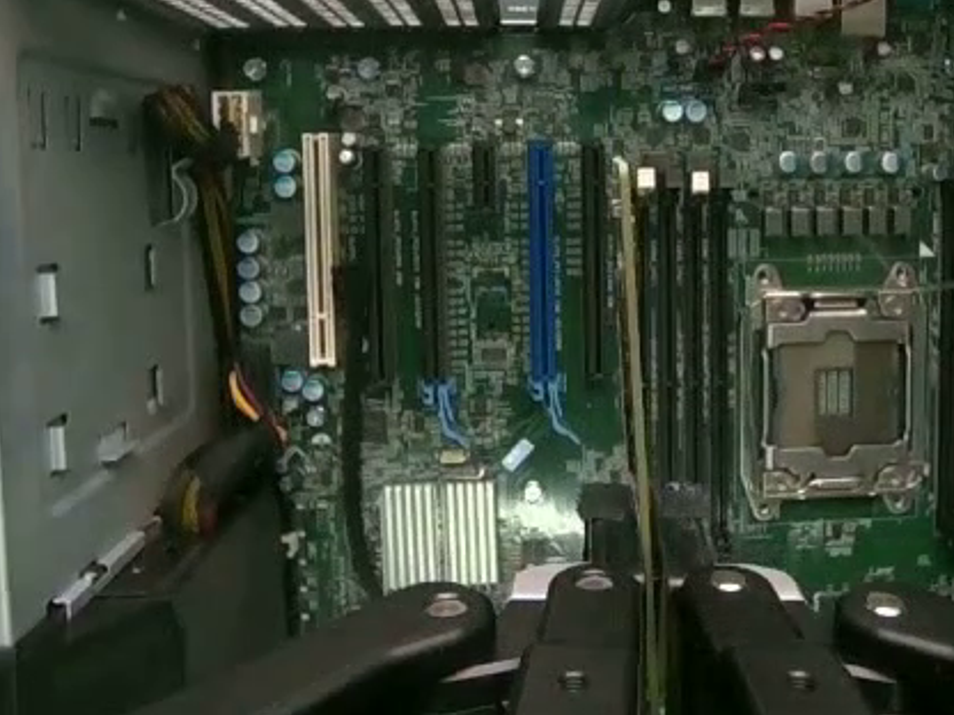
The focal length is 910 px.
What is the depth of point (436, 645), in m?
0.093
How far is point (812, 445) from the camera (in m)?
0.366
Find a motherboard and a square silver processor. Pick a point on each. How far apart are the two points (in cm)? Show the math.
Motherboard: pixel (840, 344), depth ≈ 36.5 cm
Square silver processor: pixel (835, 397), depth ≈ 36.6 cm
Gap in the image plane ≈ 2.2 cm
Depth gap = 36.6 - 36.5 = 0.1 cm
Distance = sqrt(gap in the image plane^2 + depth gap^2) = sqrt(2.2^2 + 0.1^2) = 2.2 cm
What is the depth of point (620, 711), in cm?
7.9
